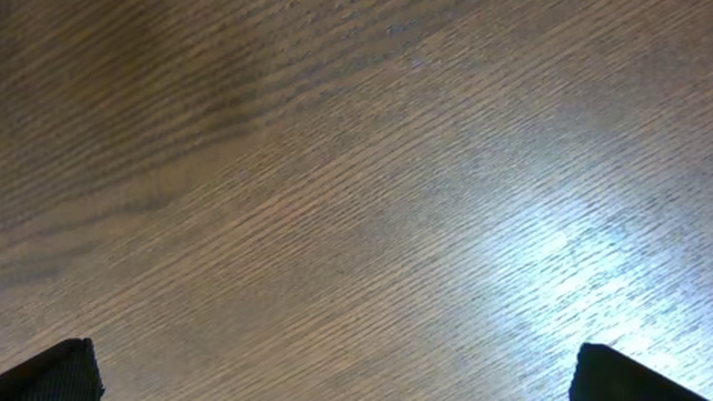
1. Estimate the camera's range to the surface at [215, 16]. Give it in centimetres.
17.2 centimetres
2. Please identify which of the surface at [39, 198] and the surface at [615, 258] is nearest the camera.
the surface at [39, 198]
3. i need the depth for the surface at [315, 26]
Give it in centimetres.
17.7 centimetres
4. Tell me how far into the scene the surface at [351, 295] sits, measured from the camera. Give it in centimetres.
20.2 centimetres
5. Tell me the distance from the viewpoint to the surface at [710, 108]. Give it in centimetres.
19.8 centimetres
